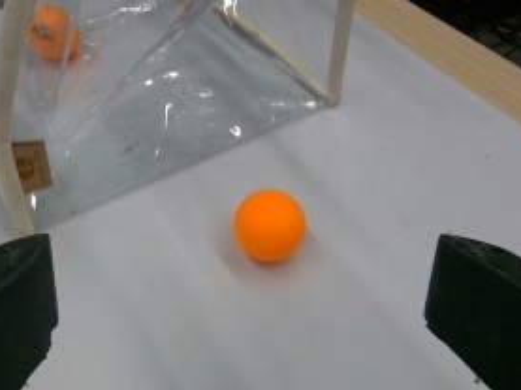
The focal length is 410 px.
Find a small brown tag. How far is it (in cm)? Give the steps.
Pixel: (31, 166)
Endpoints: (17, 169), (48, 161)
Size in the image = √((48 - 17)² + (169 - 161)²) = 32 px
Real size ≈ 1.7 cm
Depth = focal length × real size / size in the image = 410 × 1.7 / 32 = 21.8 cm
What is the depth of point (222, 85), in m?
0.330
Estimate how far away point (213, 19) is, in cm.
38.4
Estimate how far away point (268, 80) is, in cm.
33.4
